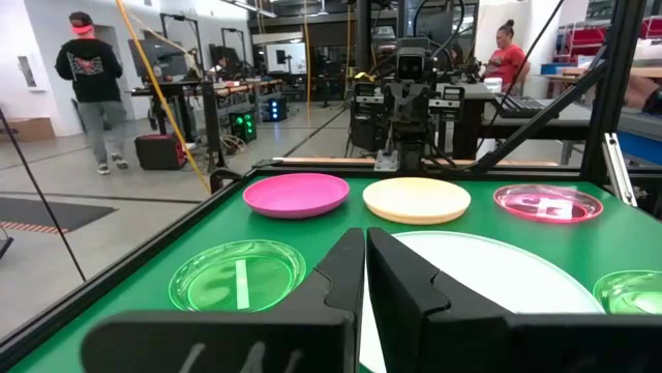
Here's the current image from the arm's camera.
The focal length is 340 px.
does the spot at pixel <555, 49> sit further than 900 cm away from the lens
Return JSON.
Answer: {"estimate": false}
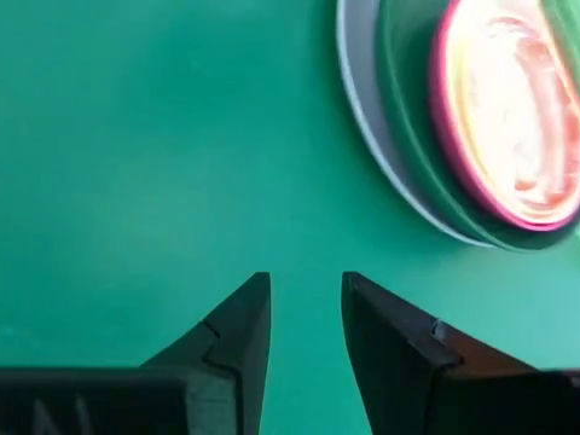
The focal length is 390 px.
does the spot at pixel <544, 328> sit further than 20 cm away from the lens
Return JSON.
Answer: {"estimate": true}
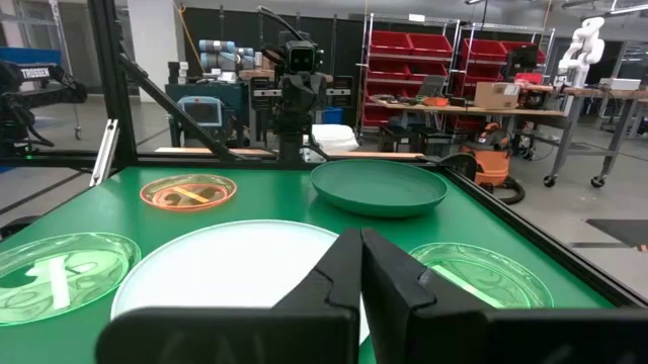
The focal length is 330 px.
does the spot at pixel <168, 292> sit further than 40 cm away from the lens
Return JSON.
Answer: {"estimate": false}
